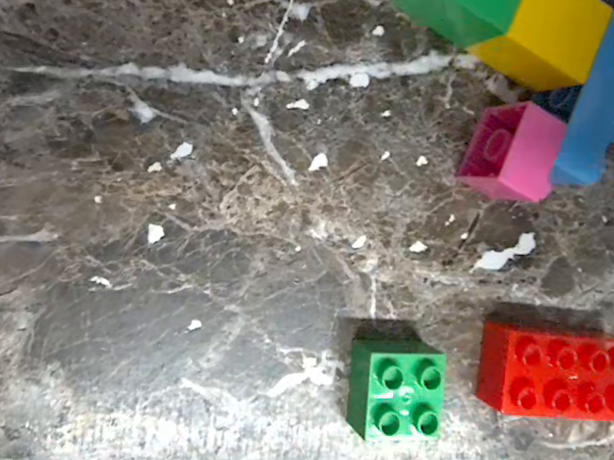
For a 7.3 centimeters opening, is the green squarish base brick at pixel <395, 373> narrow enough? Answer: yes
Distance of the green squarish base brick at pixel <395, 373> relative to the blue brick at pixel <606, 90>? Measure in centimeters. Answer: 13.2 centimeters
